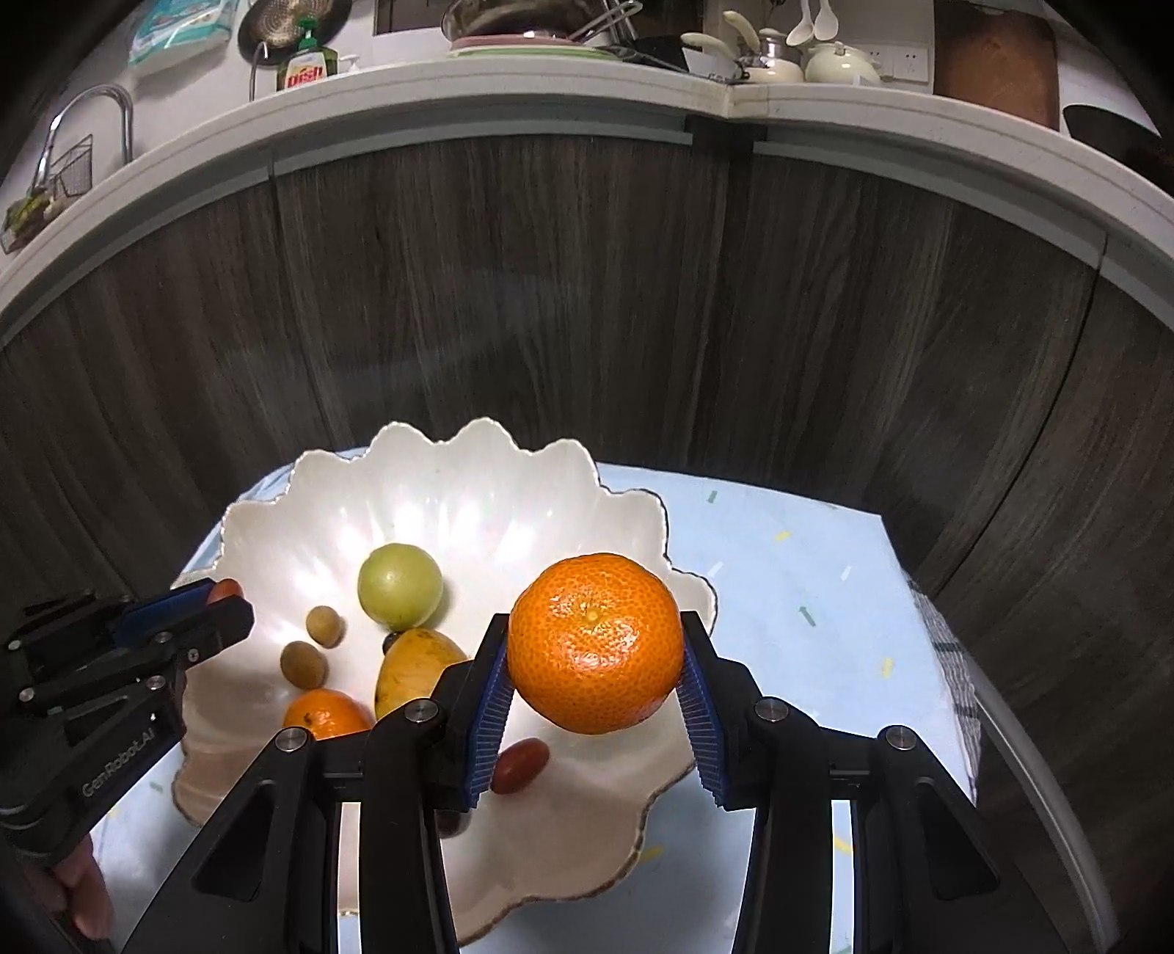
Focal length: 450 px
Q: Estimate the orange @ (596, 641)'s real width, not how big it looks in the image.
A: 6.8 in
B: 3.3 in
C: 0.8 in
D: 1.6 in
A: D
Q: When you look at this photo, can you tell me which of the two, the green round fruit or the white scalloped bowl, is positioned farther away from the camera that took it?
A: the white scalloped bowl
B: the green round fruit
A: A
